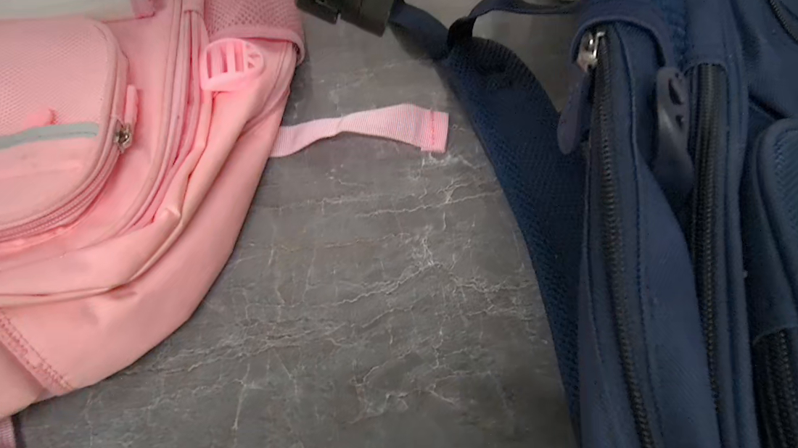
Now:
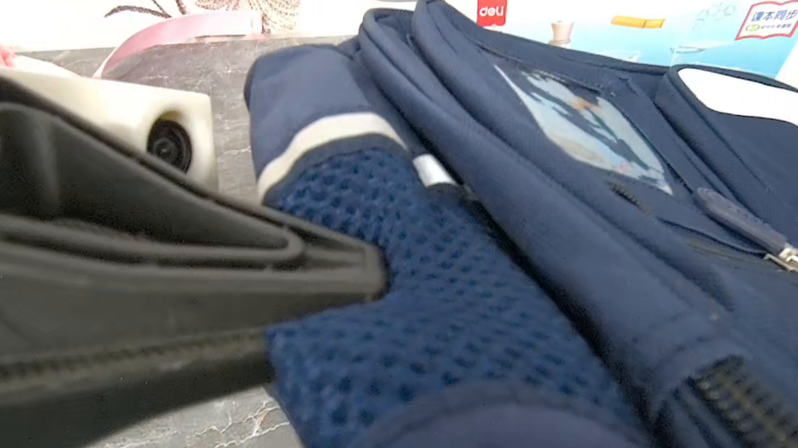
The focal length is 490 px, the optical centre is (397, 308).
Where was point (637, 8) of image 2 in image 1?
out of view
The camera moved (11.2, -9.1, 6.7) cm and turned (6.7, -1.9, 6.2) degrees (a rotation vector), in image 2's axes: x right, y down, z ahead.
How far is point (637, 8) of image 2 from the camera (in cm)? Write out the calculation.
Same point in image 1: out of view, so can't triangulate
Estimated depth ≈ 25.8 cm
